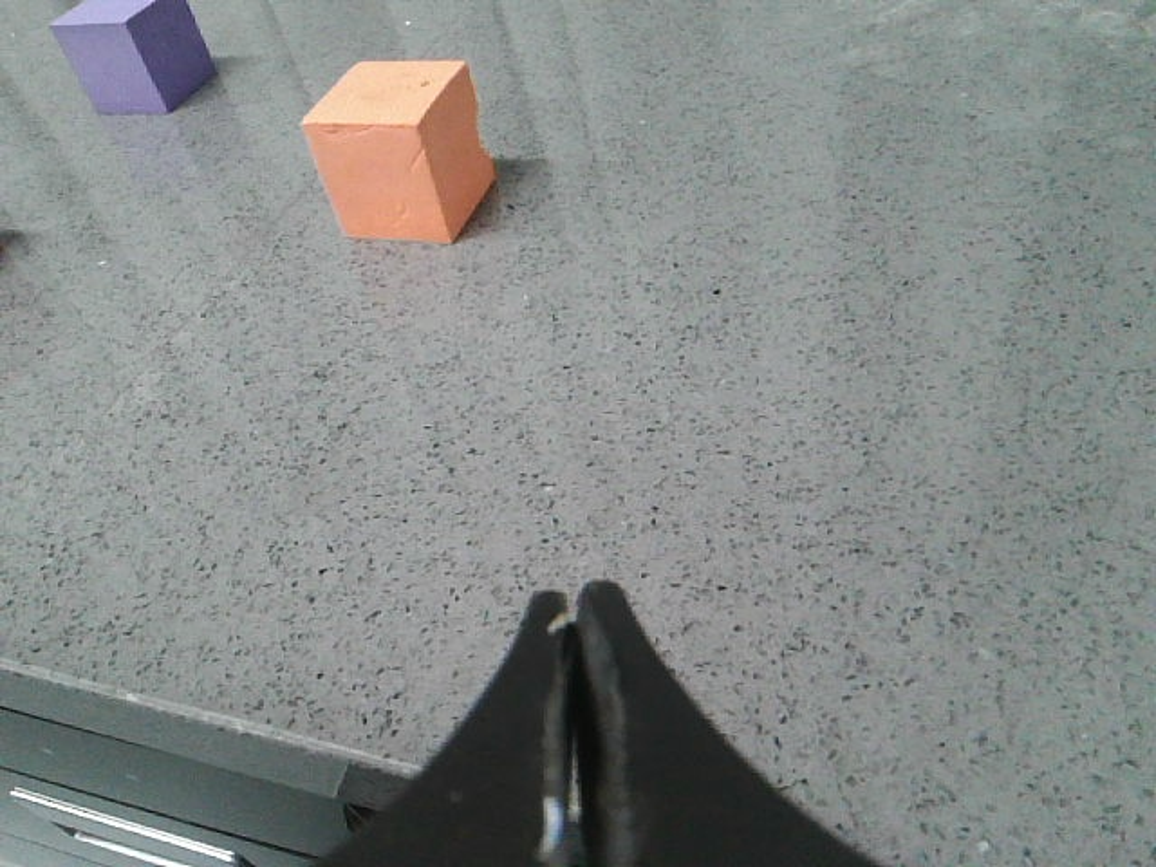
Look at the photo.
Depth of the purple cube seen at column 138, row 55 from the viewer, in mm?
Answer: Approximately 561 mm
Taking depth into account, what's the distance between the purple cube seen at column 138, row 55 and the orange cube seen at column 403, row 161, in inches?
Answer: Approximately 10.8 in
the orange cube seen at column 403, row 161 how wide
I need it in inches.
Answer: Approximately 3.1 in
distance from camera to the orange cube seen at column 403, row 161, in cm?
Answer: Approximately 40.1 cm
